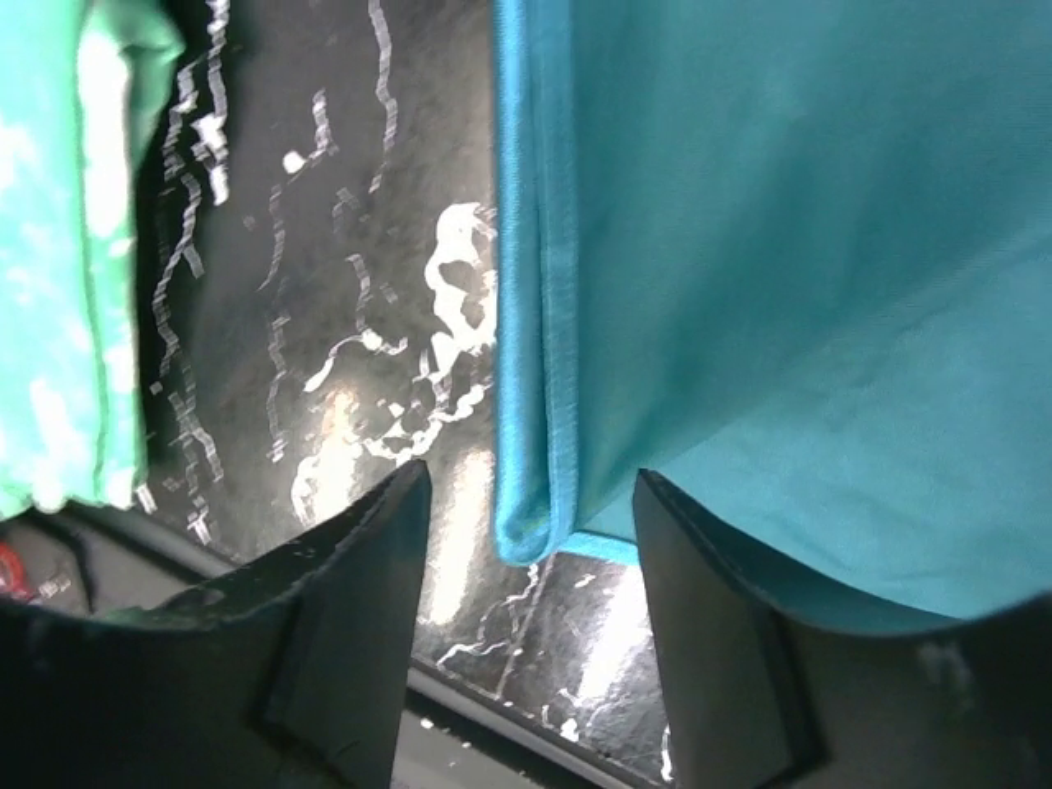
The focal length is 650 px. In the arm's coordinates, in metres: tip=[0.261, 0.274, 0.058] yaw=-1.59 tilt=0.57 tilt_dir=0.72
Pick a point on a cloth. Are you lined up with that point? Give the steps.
Cloth: pixel (776, 296)
Spot straight below the gripper: (578, 415)
Gap right in the picture ≈ 0.046 m
Gap up in the picture ≈ 0.037 m
Picture right, in the arm's axes = (cos(yaw), sin(yaw)) = (cos(-1.59), sin(-1.59)) = (-0.019, -1.000)
Picture up, in the arm's axes = (-sin(yaw), cos(yaw)) = (1.000, -0.019)
Move = gap right × picture right + gap up × picture up = 0.046 × (-0.019, -1.000) + 0.037 × (1.000, -0.019) = (0.036, -0.047) m
New position = tip + move = (0.261, 0.274) + (0.036, -0.047) = (0.297, 0.227) m
Length of the move = √(0.036² + (-0.047)²) = 0.059 m
Lined up (within 0.02 m)? 0.059 ≥ 0.02, so no
